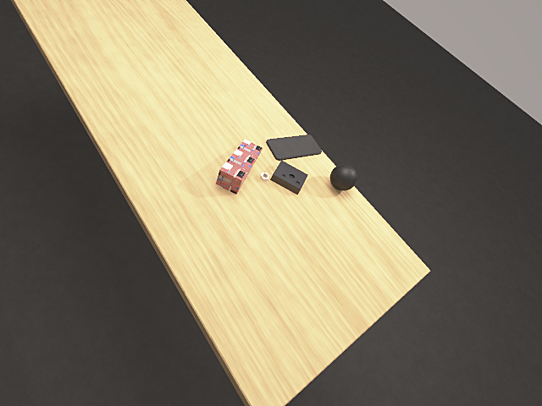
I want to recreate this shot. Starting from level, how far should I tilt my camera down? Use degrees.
50 deg.
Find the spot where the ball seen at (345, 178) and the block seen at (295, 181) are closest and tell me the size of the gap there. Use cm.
5.8 cm.
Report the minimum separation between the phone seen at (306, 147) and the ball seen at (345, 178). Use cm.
7.7 cm.
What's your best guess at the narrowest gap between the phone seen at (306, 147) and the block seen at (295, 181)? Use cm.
1.6 cm.
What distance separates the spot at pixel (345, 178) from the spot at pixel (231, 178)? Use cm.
27.7 cm.
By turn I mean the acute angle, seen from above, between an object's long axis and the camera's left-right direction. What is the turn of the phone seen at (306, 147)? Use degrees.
26 deg.
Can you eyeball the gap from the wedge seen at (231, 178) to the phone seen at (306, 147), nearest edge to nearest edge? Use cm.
1.5 cm.
